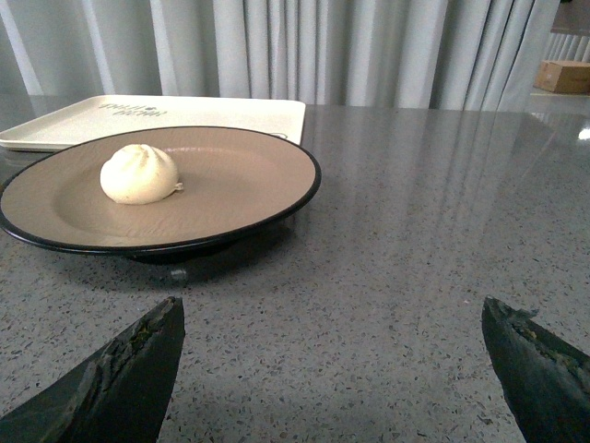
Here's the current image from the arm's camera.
Determine whether the gripper is lined up with the plate @ x=246, y=179 to a tolerance of 3.4cm. Write 1 for yes and 0 for no.
=> 0
how far in front of the tool tip is the plate @ x=246, y=179, along the approach
Tell me briefly.
=> Around 22.4cm to go.
